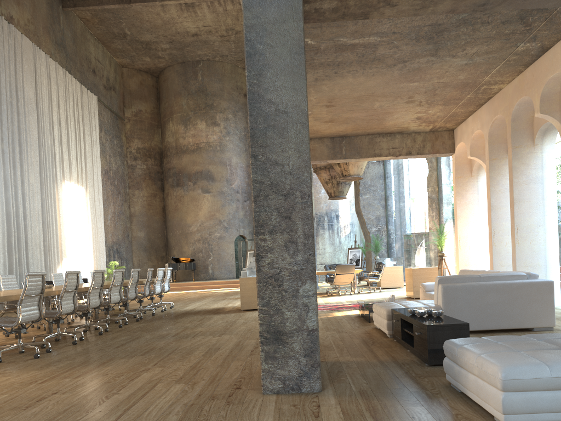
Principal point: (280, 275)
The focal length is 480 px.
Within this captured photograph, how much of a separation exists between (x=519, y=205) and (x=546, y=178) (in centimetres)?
2584

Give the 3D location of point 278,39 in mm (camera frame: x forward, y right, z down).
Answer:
(3533, -18, -1734)

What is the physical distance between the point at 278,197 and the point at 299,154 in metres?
0.35

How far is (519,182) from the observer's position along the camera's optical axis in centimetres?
826

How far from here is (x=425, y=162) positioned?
40.6m

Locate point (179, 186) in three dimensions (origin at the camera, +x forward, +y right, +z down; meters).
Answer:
(25.08, -5.27, -4.63)

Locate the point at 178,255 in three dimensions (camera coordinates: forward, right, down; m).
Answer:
(25.38, -5.39, -1.05)

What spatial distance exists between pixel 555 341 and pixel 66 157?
1832cm

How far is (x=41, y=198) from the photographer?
16021 mm

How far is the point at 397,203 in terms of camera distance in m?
45.1

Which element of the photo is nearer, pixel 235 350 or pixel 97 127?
pixel 235 350

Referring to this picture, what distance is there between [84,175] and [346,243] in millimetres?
12934

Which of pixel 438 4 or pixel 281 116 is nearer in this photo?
pixel 281 116

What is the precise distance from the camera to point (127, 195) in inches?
976

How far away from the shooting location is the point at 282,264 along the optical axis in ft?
11.7

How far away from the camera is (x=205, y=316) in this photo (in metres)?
9.75

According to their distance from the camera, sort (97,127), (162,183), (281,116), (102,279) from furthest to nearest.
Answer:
1. (162,183)
2. (97,127)
3. (102,279)
4. (281,116)

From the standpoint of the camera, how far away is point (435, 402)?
318cm

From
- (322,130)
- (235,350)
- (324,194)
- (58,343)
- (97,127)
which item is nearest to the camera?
(235,350)

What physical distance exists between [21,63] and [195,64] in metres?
11.0

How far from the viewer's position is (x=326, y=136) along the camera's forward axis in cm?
1109

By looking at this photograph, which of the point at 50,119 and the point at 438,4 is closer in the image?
the point at 438,4

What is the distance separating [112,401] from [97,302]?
4571mm
